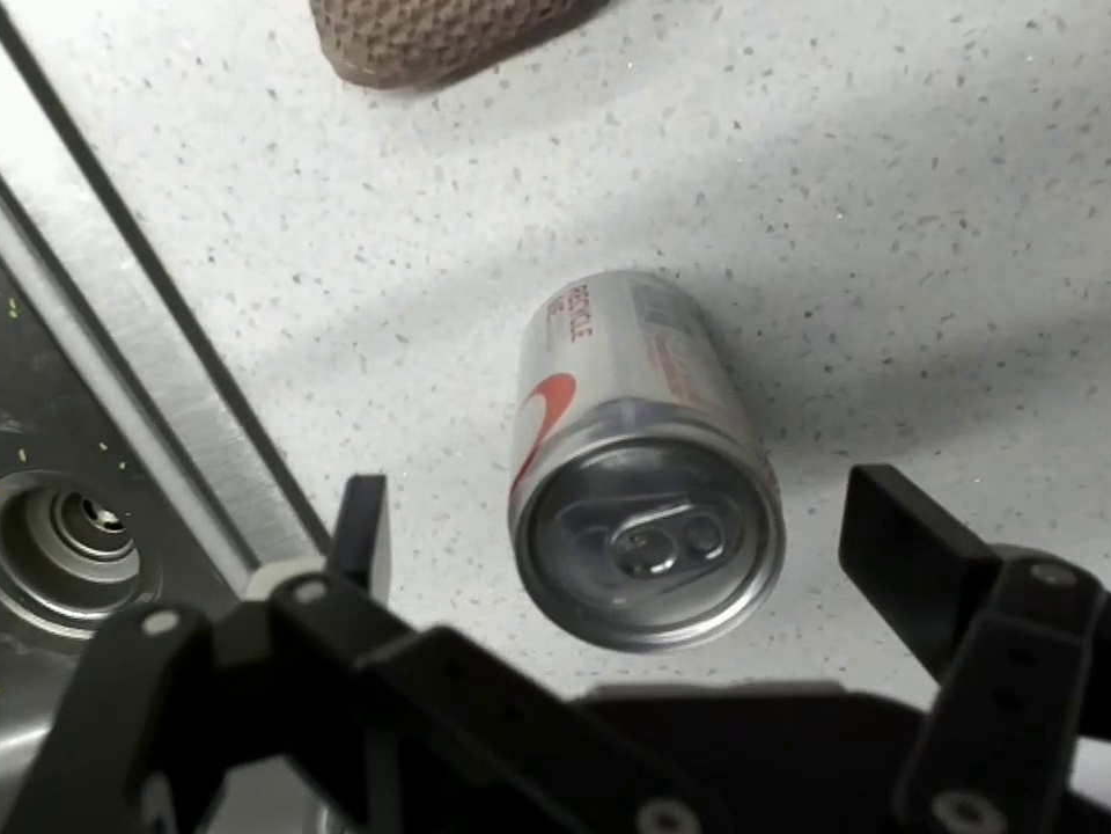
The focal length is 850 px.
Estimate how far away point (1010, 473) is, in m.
0.28
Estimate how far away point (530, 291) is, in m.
0.27
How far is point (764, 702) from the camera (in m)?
0.10
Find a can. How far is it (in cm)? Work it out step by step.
Position in the image: (642, 502)
Edges: (511, 489), (756, 435)
Size in pixels = √((756 - 511)² + (489 - 435)²) = 251 px
True size ≈ 5.3 cm
Distance = focal length × true size / size in pixels = 850 × 5.3 / 251 = 17.9 cm
